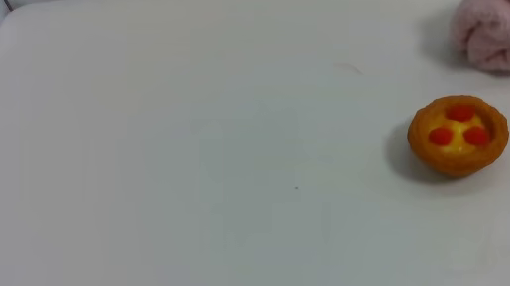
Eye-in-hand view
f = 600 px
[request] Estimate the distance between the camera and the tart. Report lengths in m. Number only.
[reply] 0.455
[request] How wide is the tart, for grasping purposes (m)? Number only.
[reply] 0.072
